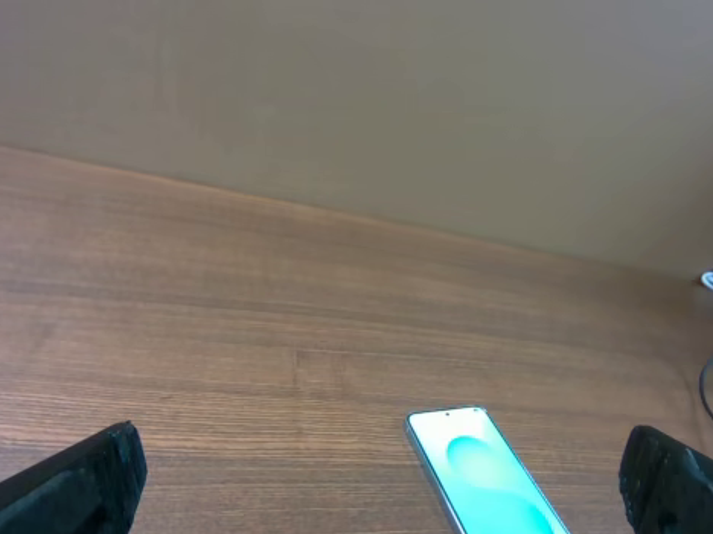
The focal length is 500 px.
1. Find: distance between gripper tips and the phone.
24.7 centimeters, roughly.
